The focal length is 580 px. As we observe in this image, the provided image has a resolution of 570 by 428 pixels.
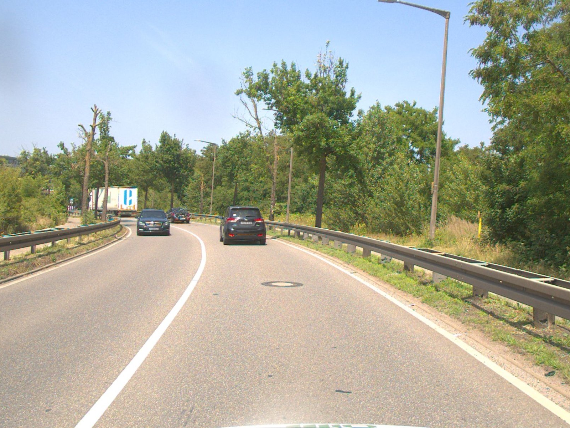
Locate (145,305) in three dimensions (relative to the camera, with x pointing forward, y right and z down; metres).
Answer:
(9.12, -2.20, 1.37)

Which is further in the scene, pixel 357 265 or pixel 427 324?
pixel 357 265

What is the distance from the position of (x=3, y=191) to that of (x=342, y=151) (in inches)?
569

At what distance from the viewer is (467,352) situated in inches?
244

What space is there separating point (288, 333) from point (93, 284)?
586 cm

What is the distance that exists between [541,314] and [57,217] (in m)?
36.7

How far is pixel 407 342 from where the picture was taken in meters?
6.68

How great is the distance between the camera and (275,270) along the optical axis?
1401cm

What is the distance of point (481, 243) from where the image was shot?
59.2 ft

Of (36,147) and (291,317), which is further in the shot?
(36,147)

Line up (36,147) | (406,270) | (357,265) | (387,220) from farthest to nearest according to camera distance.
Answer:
1. (36,147)
2. (387,220)
3. (357,265)
4. (406,270)

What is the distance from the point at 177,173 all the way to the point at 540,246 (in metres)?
61.5

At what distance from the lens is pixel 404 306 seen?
8979 mm

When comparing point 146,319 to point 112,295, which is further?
point 112,295

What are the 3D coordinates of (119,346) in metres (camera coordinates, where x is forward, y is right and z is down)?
(6.50, -1.85, 1.41)

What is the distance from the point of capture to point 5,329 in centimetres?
735

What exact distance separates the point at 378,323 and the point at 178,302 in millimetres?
3431

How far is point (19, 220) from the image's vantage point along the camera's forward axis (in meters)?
27.4

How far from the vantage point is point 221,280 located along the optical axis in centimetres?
1223

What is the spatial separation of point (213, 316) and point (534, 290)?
424cm

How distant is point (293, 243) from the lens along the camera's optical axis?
2459cm

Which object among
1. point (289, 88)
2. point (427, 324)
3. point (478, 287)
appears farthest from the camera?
point (289, 88)

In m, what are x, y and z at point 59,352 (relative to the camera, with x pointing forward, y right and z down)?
(6.22, -2.41, 1.41)
